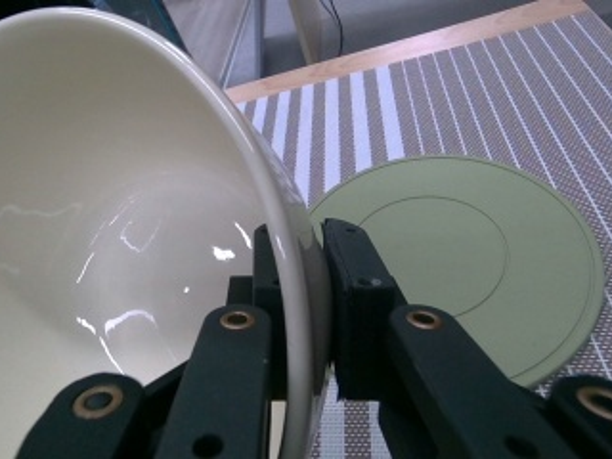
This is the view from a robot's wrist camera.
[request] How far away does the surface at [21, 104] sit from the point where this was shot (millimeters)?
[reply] 141 mm
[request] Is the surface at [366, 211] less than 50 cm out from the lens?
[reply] yes
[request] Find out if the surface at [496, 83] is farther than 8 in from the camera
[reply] yes
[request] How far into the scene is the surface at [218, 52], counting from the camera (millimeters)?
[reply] 2065 mm
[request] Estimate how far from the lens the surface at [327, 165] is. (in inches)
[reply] 12.2 in
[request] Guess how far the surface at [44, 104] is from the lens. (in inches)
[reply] 5.7 in
